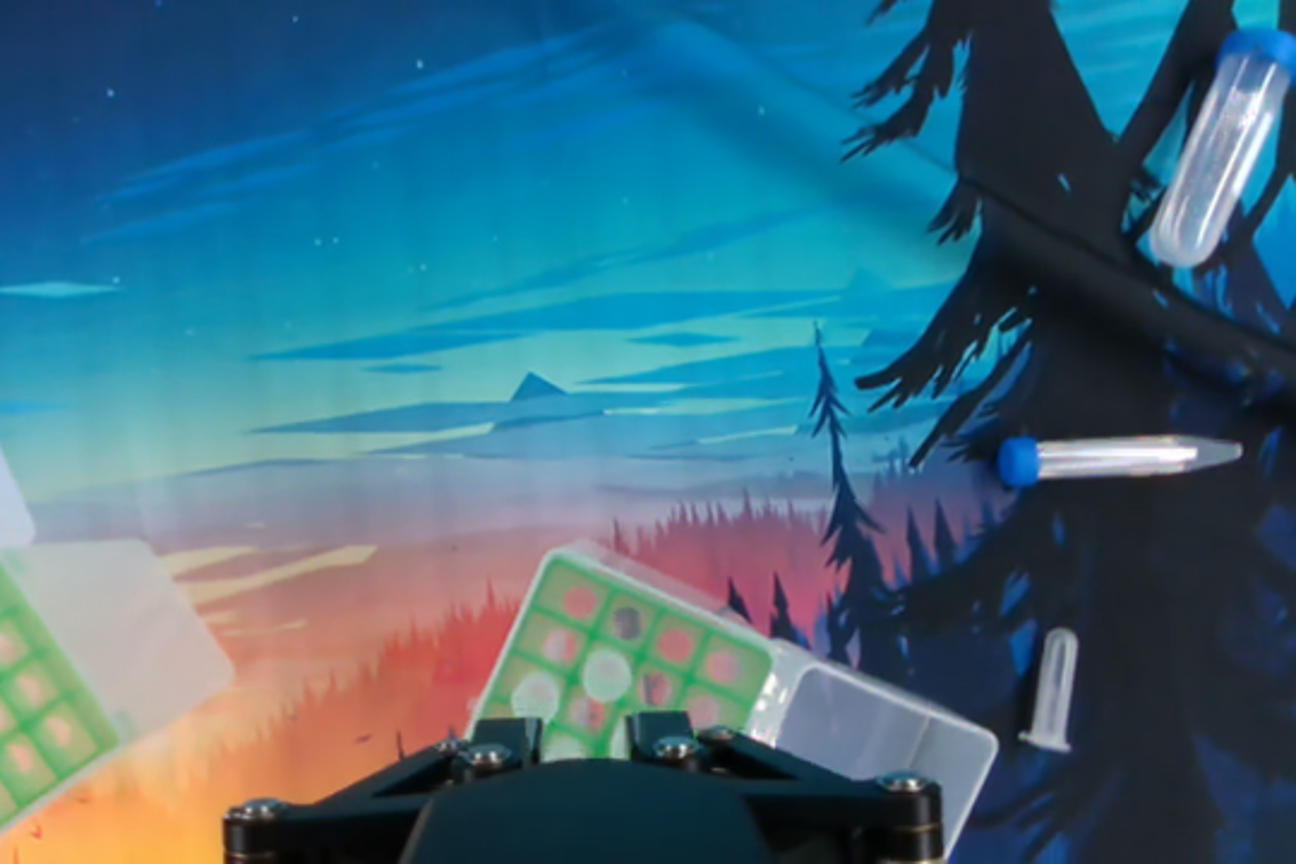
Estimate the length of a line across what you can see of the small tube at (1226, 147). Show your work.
Actual span ≈ 3.0 cm
Opposite edges: (1191, 130), (1255, 162)
Apparent span = √((1255 - 1191)² + (162 - 130)²) = 72 px
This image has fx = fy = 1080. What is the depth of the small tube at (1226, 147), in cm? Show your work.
Depth = focal length · actual span / apparent span = 1080 · 3.0 / 72 = 45.0 cm
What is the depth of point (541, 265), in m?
0.507
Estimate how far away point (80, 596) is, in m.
0.427
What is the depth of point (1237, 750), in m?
0.493
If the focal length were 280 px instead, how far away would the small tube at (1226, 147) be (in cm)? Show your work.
Depth = focal length · actual span / apparent span = 280 · 3.0 / 72 = 11.7 cm
